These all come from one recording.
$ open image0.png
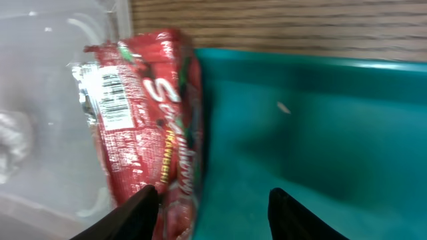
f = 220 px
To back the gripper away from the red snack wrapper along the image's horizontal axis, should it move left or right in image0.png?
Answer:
right
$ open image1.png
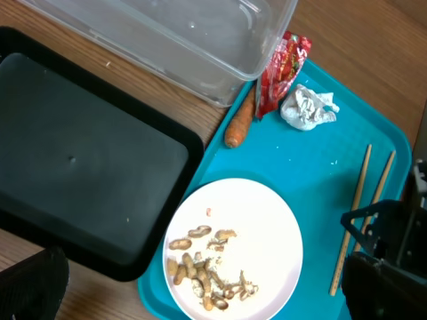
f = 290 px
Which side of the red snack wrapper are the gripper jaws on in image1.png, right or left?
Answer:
left
